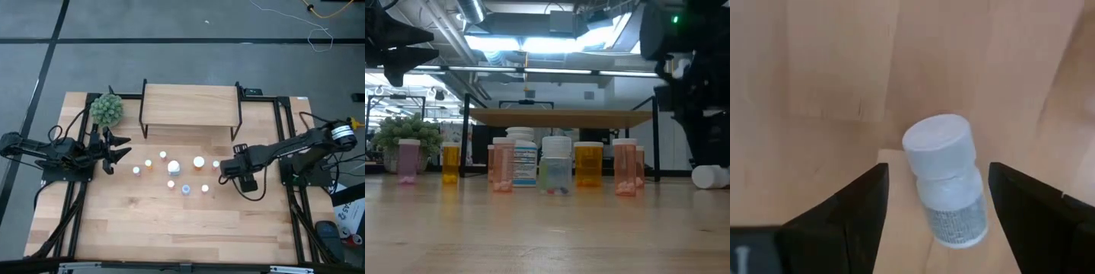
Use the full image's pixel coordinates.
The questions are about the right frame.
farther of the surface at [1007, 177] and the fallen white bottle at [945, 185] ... The fallen white bottle at [945, 185].
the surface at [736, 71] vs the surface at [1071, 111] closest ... The surface at [736, 71].
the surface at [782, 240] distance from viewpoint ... 4 centimetres.
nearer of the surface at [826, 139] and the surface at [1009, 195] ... The surface at [1009, 195].
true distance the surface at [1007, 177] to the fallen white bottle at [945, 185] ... 3 centimetres.
